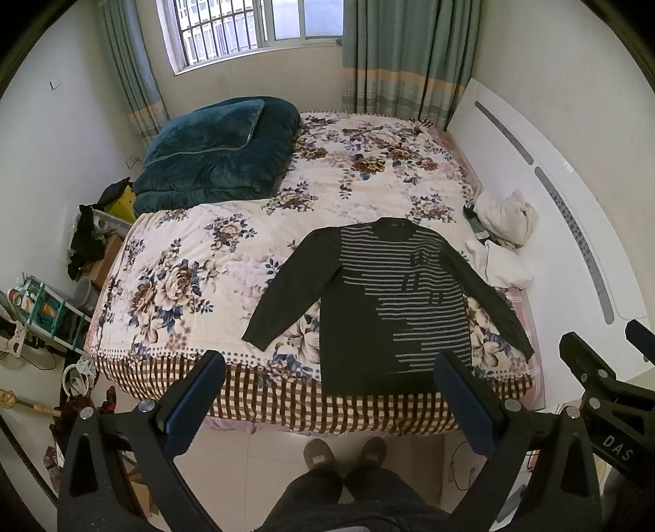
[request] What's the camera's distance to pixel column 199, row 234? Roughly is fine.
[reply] Around 90 cm.
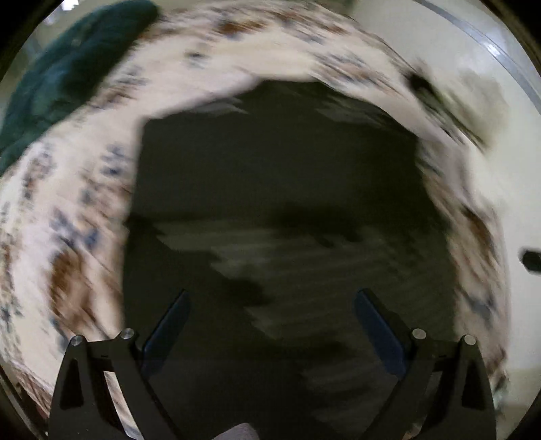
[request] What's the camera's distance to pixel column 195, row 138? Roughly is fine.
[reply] Around 26 cm.
